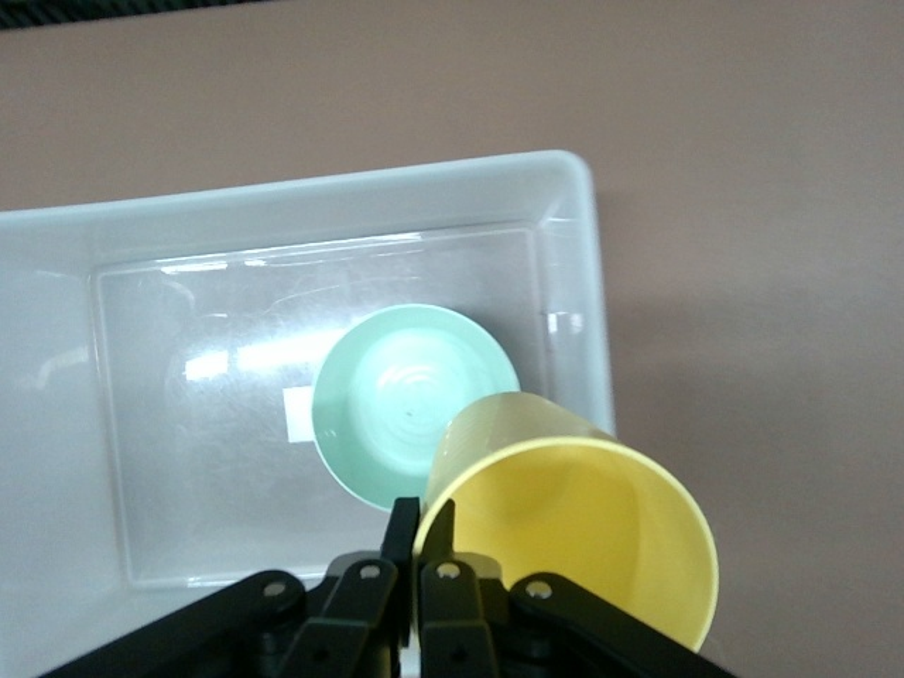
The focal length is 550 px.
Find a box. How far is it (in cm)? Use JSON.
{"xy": [171, 324], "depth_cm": 35.4}
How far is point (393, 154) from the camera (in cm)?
35.2
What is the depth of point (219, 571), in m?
0.35
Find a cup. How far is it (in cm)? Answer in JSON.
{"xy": [413, 363], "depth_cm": 34.9}
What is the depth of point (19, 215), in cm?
25.3
